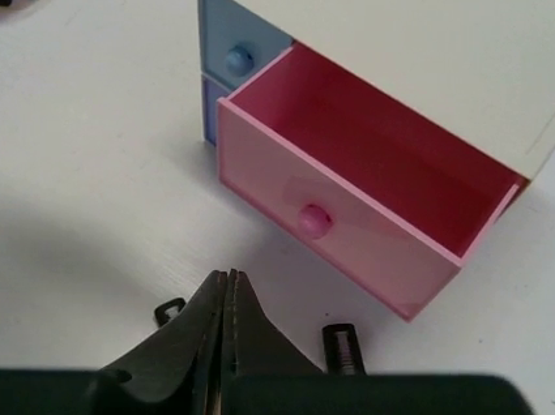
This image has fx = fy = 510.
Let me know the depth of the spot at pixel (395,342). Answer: Approximately 37.5 cm.
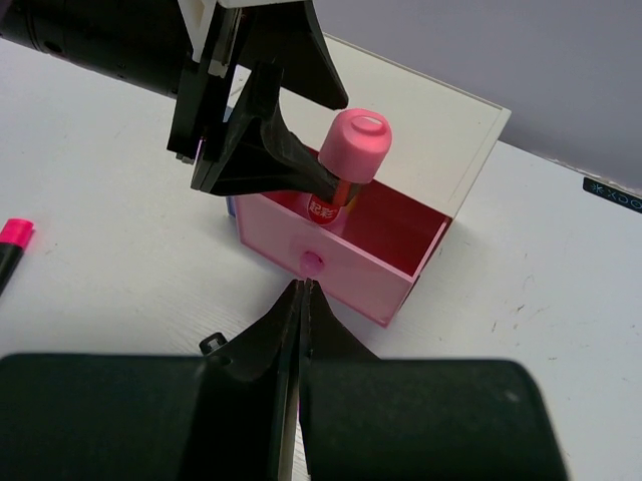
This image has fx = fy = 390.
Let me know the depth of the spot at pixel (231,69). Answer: Approximately 18.5 cm.
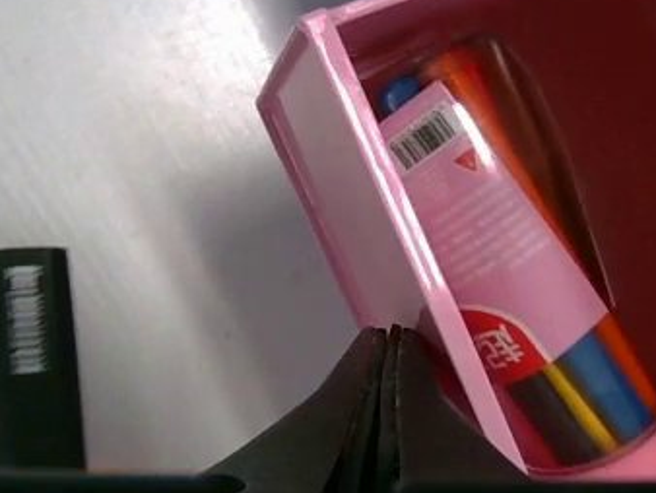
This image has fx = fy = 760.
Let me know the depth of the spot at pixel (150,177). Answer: Approximately 26.0 cm.
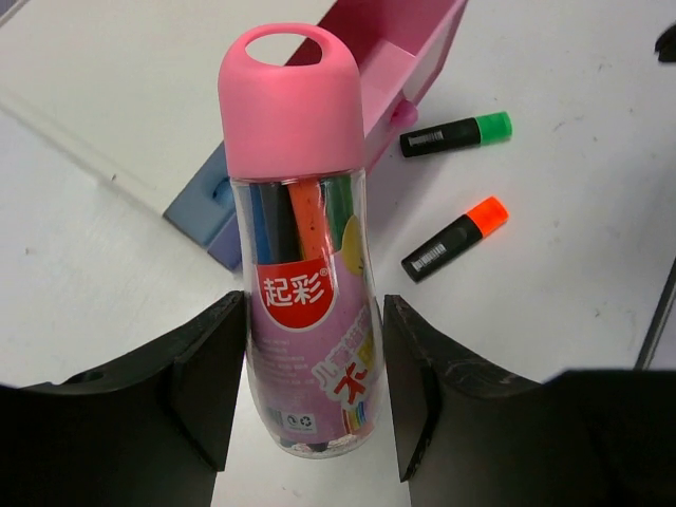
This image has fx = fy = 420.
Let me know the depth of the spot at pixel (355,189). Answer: Approximately 12.7 cm.
